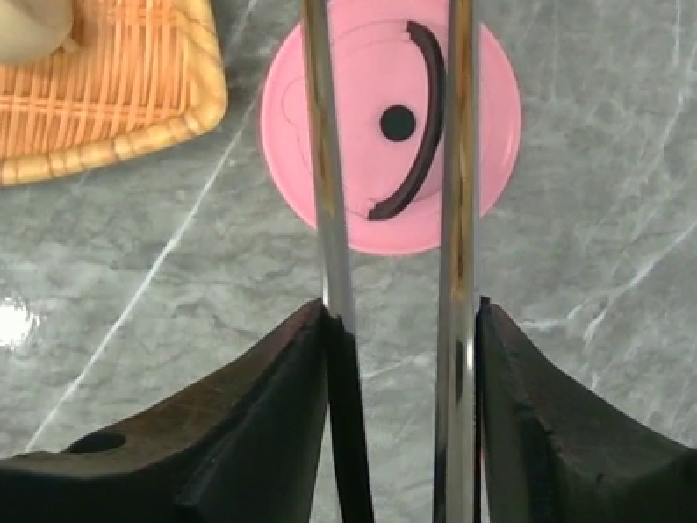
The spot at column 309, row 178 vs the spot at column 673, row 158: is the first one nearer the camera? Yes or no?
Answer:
Yes
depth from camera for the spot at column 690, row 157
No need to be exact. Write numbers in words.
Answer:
Fourteen inches
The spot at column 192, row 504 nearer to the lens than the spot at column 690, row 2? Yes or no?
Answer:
Yes
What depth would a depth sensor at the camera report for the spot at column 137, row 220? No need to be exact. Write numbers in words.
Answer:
Twelve inches
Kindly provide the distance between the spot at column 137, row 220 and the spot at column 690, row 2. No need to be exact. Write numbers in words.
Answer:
Twelve inches
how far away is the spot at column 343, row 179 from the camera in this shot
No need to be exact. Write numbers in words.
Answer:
Twelve inches
